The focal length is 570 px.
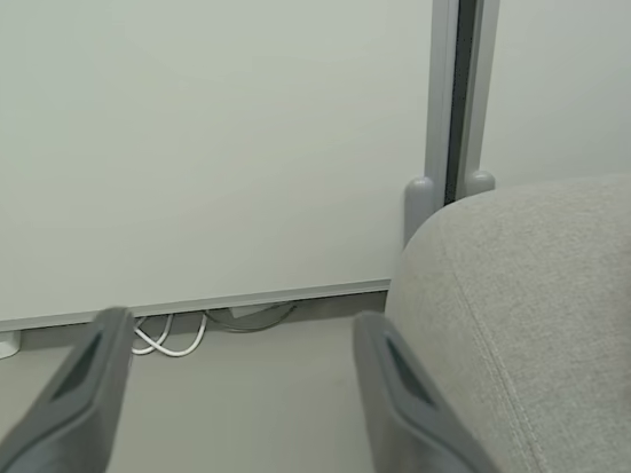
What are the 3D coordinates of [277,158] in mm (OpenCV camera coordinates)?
(-53, -104, 765)

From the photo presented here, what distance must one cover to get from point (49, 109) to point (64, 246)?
20.4 cm

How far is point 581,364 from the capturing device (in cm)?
31.6

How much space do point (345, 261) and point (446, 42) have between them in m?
0.322

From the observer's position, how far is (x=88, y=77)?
2.242 ft

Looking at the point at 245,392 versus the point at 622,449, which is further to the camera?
the point at 245,392

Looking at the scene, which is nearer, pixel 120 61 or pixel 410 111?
pixel 120 61

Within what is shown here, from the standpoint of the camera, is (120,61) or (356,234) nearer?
(120,61)

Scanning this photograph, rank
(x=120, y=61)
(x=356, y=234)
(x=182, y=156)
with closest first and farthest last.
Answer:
(x=120, y=61), (x=182, y=156), (x=356, y=234)

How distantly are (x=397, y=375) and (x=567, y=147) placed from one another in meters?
0.793

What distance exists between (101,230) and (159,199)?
0.334ft

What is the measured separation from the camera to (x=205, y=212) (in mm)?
790

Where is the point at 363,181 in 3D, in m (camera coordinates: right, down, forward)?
(0.063, -0.074, 0.795)

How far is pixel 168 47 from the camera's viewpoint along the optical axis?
680 millimetres

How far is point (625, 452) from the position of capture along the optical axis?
265 millimetres

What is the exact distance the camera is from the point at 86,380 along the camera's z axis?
84 mm

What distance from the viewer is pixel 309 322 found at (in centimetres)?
92.6

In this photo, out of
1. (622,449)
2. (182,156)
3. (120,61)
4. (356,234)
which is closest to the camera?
(622,449)

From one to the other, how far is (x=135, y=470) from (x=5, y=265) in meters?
0.373

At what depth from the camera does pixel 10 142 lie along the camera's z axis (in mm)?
710

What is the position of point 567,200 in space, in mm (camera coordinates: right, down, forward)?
(199, -27, 477)

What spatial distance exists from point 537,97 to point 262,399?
21.20 inches

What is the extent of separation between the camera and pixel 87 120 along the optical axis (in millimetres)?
709
